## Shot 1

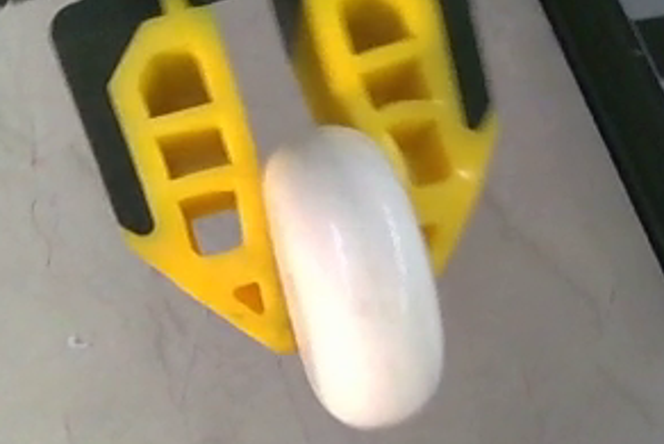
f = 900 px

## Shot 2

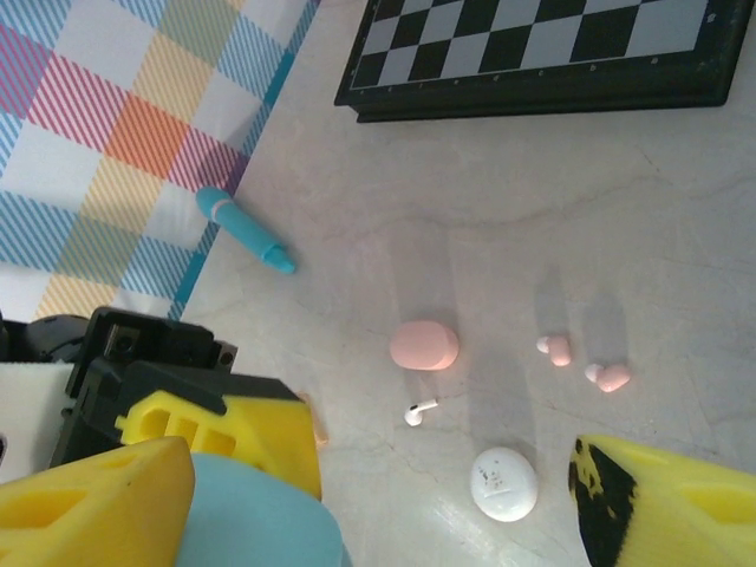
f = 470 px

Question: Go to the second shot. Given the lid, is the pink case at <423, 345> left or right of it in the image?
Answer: right

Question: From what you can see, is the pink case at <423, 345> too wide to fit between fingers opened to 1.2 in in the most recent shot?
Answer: yes

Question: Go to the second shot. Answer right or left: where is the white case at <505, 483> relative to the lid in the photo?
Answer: right

